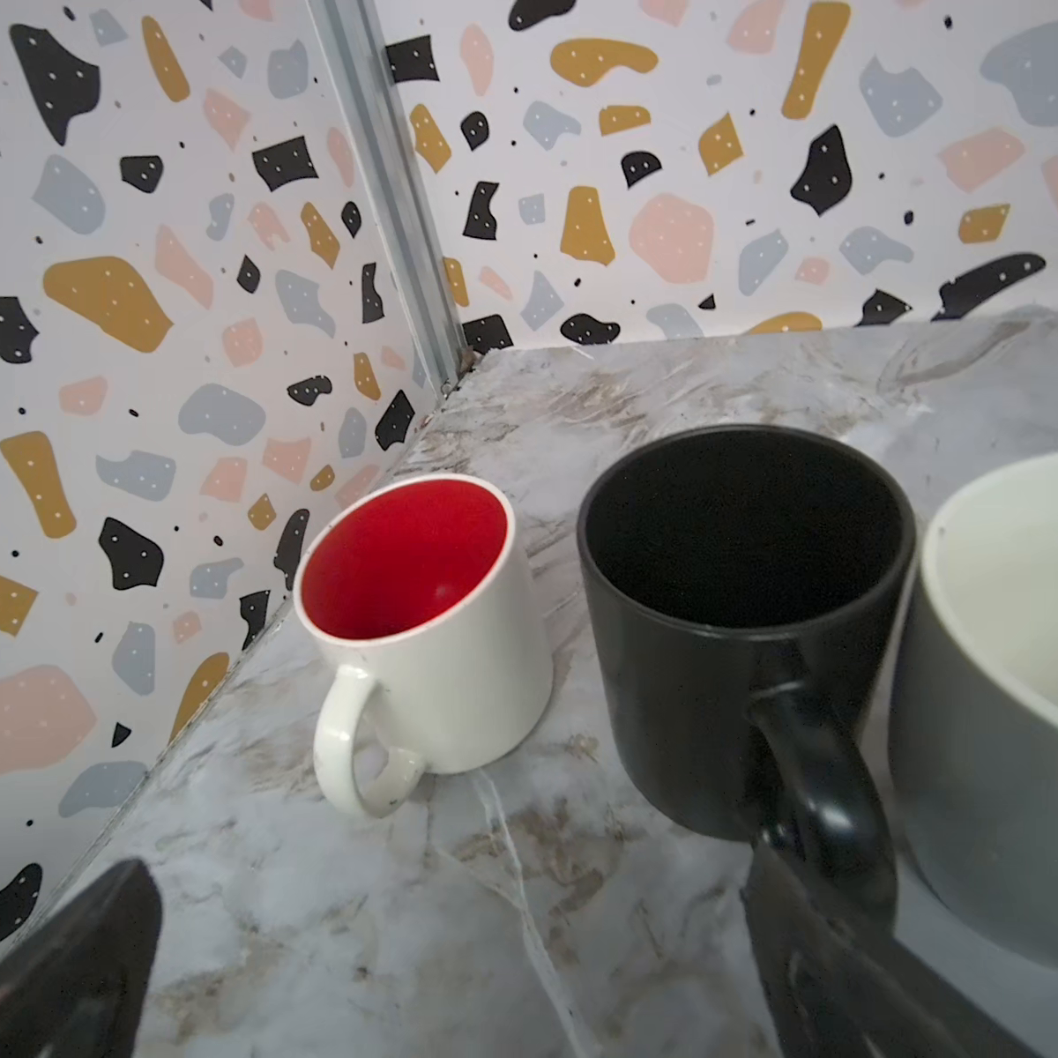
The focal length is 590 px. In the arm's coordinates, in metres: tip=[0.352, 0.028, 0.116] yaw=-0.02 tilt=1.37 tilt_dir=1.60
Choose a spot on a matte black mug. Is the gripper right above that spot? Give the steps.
Matte black mug: pixel (738, 641)
Where the gripper would land: below the picture
Offset right in the picture: about 0.060 m
Offset up in the picture: about 0.047 m
Picture right, in the arm's axes = (cos(yaw), sin(yaw)) = (cos(-0.02), sin(-0.02)) = (1.000, -0.020)
Picture up, in the arm's axes = (-sin(yaw), cos(yaw)) = (0.020, 1.000)
Move = offset right * picture right + offset up * picture up = 0.060 * (1.000, -0.020) + 0.047 * (0.020, 1.000) = (0.061, 0.046) m
Target = tip + move = (0.352, 0.028) + (0.061, 0.046) = (0.413, 0.074) m
Distance to move = sqrt(0.061^2 + 0.046^2) = 0.076 m
Lined up (within 0.02 m)? 0.076 >= 0.02, so no
